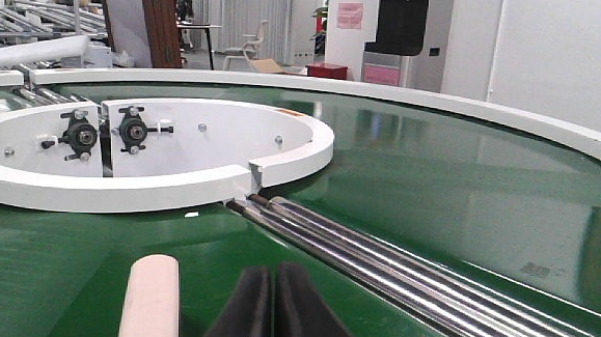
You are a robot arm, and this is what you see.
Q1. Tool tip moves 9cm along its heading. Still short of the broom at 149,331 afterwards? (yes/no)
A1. yes

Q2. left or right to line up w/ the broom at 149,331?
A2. left

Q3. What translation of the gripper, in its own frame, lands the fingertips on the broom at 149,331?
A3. 7.4cm left / 13.7cm down / 16.4cm forward

